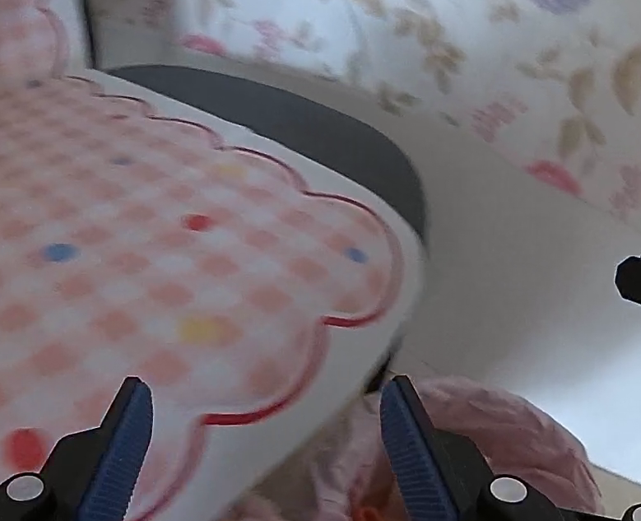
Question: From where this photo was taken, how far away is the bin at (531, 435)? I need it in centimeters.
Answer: 45.2cm.

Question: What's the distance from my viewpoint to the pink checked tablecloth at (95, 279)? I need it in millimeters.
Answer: It's roughly 206mm from the lens.

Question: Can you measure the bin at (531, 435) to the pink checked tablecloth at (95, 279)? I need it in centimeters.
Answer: approx 42.8cm

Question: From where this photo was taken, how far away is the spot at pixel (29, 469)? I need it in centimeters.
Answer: Maybe 13.2cm.

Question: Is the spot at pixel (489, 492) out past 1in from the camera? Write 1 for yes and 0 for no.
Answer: 1

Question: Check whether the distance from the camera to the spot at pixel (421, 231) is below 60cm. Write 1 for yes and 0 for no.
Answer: 1

